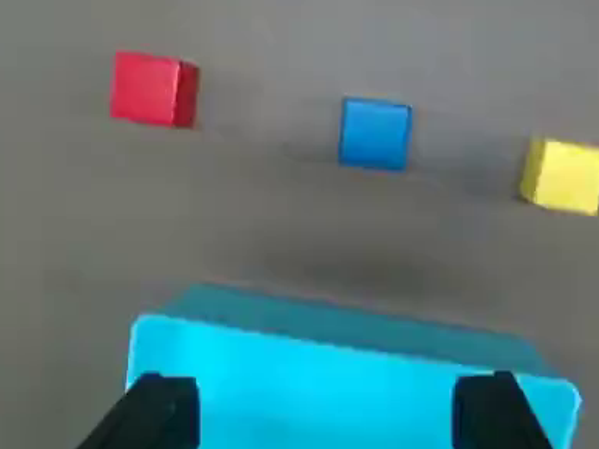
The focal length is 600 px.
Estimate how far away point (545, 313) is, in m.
0.507
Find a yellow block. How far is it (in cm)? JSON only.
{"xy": [564, 179], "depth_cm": 44.6}
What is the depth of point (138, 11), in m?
0.476
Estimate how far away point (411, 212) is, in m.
0.497
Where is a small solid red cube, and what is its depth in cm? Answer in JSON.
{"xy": [155, 90], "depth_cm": 43.6}
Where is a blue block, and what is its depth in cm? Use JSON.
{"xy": [374, 138], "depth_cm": 44.3}
